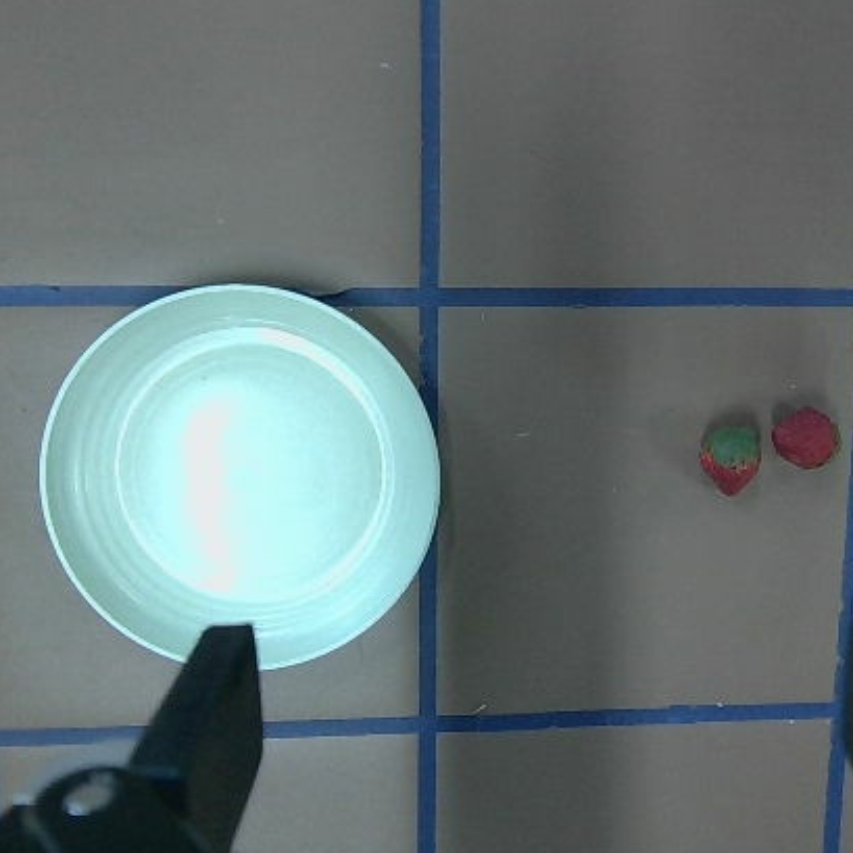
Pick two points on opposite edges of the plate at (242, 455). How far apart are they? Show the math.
Actual size ≈ 19.6 cm
Edges: (42, 452), (438, 497)
Size in pixels = √((438 − 42)² + (497 − 452)²) = 399 px
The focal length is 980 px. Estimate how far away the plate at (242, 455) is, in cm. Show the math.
Distance = focal length × actual size / size in pixels = 980 × 19.6 / 399 = 48.1 cm
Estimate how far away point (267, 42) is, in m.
0.482
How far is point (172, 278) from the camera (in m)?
0.494
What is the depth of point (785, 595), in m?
0.548
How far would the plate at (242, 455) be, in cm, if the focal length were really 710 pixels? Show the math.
Distance = focal length × actual size / size in pixels = 710 × 19.6 / 399 = 34.9 cm
